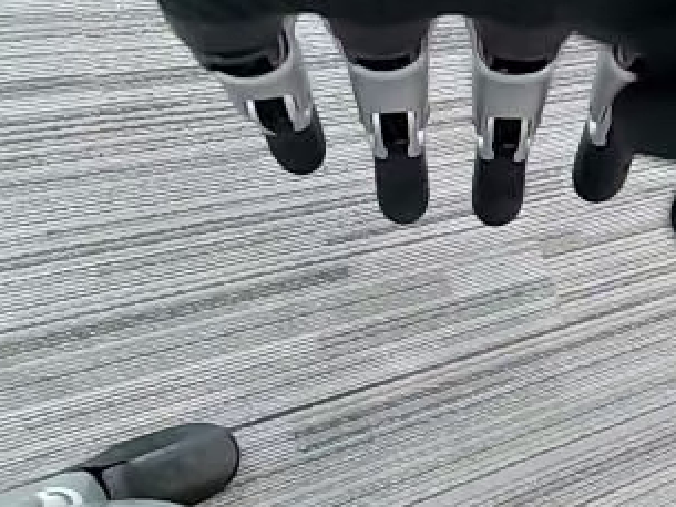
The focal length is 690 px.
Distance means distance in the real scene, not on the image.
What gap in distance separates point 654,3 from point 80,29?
2.069 feet

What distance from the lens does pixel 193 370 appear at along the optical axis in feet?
1.906

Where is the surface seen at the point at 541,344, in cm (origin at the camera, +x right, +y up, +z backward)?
(18.5, -8.3, -60.8)

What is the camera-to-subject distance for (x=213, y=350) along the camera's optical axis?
58.4 cm

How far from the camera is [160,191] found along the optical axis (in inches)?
23.97

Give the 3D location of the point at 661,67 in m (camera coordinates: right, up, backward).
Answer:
(0.028, 0.017, -0.058)

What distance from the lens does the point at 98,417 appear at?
0.571 m

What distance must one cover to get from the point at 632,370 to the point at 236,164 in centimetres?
40.8

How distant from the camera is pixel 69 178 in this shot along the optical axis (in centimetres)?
59.8

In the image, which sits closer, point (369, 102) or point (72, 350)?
point (369, 102)

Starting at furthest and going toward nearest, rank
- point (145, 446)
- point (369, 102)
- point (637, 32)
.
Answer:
point (145, 446) > point (369, 102) > point (637, 32)

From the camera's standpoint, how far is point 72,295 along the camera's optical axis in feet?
1.914

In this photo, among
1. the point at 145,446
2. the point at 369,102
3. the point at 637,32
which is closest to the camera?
the point at 637,32

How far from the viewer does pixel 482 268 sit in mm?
604

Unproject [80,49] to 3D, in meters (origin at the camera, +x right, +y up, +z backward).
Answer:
(-0.200, 0.163, -0.619)

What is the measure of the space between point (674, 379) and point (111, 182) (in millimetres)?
532

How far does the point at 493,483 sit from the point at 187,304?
296 millimetres

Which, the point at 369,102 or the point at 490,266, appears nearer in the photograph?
the point at 369,102

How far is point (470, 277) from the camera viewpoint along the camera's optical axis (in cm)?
60.0

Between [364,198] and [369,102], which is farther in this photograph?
[364,198]

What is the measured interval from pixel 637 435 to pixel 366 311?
286 mm

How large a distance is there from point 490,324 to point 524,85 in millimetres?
458

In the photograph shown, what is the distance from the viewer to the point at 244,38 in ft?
0.372
